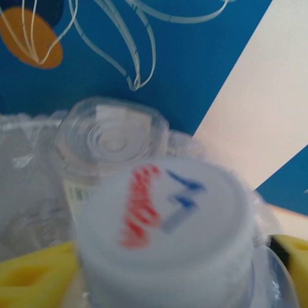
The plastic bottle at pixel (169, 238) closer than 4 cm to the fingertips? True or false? true
